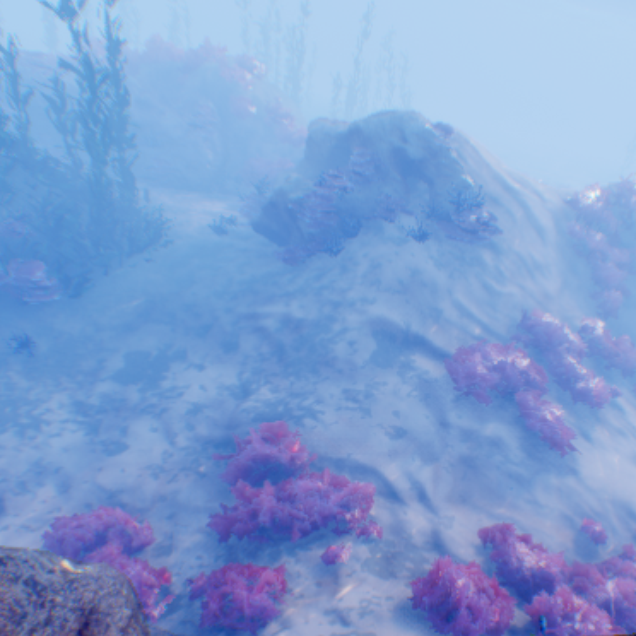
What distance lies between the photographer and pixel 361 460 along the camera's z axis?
10.0 meters

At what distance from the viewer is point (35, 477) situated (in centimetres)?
1076

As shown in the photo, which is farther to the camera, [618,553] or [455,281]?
[455,281]

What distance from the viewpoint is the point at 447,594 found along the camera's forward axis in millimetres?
6353

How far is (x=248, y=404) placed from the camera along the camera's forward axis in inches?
458

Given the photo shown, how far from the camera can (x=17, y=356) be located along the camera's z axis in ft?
42.9

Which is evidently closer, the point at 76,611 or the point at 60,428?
the point at 76,611

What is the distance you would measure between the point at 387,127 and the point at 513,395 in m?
8.32

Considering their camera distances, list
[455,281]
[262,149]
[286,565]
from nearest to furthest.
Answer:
[286,565], [455,281], [262,149]

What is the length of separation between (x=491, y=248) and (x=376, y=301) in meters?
4.06

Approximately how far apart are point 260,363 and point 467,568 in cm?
695

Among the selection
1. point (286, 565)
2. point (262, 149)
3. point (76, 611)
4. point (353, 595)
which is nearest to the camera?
point (76, 611)

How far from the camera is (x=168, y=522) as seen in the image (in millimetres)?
9259

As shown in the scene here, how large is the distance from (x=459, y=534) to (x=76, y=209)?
13985 mm

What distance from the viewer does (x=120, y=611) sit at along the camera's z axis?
186 inches

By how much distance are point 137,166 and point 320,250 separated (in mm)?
12787

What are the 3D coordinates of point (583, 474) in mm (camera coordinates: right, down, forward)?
(5519, 3222, 10329)

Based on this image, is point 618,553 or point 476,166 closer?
point 618,553

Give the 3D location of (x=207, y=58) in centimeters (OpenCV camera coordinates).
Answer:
(-459, -1123, 2772)

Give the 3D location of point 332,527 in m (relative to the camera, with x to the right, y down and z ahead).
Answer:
(0.24, 3.31, 8.26)

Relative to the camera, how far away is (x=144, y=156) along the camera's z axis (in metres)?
24.0

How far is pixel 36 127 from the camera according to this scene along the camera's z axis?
81.8ft

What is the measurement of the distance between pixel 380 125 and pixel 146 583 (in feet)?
41.4
